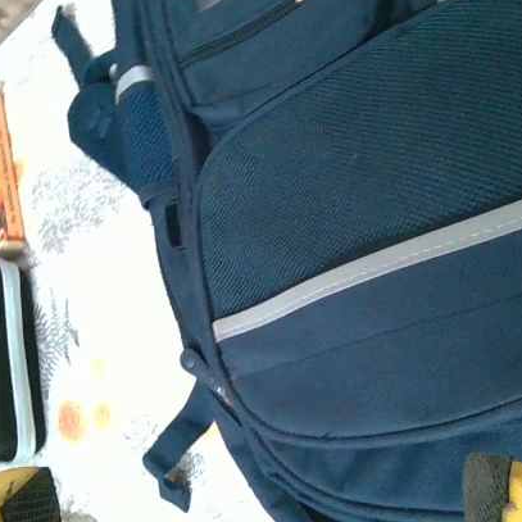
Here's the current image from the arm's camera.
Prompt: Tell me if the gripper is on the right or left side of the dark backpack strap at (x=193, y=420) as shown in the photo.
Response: Right

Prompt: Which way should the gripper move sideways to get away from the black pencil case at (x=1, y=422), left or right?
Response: Right

